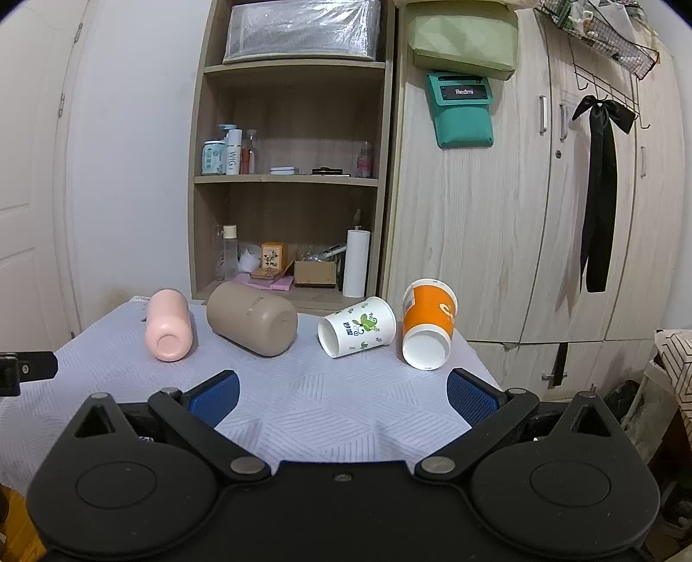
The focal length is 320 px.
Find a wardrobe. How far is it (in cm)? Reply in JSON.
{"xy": [497, 242], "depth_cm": 69.1}
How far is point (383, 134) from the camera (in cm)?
68.0
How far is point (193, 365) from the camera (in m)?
0.349
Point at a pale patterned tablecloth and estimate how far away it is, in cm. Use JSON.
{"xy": [329, 402], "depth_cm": 31.8}
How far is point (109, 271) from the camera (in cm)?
116.9
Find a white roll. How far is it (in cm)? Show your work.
Position in the image: (356, 267)
Edges: (353, 297), (359, 226)
Apparent size = sqrt((359 - 353)^2 + (297 - 226)^2) = 71 px
Actual size ≈ 19.2 cm
Depth = focal length * actual size / apparent size = 320 * 19.2 / 71 = 86.5 cm
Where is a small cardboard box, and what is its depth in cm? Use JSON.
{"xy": [315, 273], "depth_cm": 90.6}
